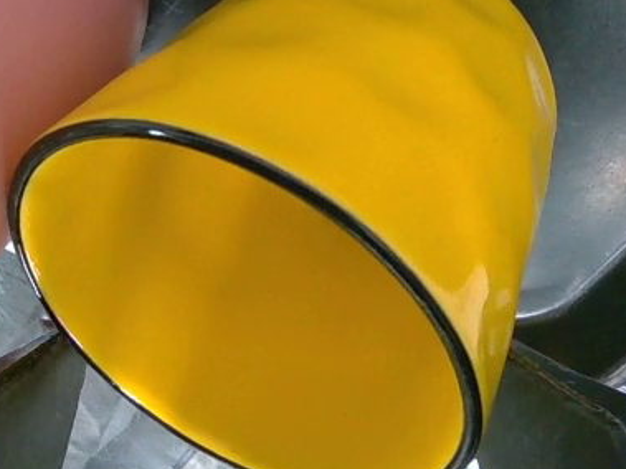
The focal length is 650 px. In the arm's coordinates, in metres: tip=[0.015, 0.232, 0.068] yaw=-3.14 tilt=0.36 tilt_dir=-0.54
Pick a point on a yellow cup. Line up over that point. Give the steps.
Yellow cup: pixel (276, 230)
Going straight down, the gripper lands at: (270, 339)
Error right in the image: about -0.004 m
Error up in the image: about 0.018 m
Image right, in the arm's axes = (cos(yaw), sin(yaw)) = (cos(-3.14), sin(-3.14)) = (-1.000, -0.002)
Image up, in the arm's axes = (-sin(yaw), cos(yaw)) = (0.002, -1.000)
Move = error right * image right + error up * image up = -0.004 * (-1.000, -0.002) + 0.018 * (0.002, -1.000) = (0.004, -0.018) m
New position = tip + move = (0.015, 0.232) + (0.004, -0.018) = (0.019, 0.214) m
Length of the move = sqrt(0.004^2 + (-0.018)^2) = 0.018 m
Lined up already (within 0.02 m)? 0.018 < 0.02, so yes
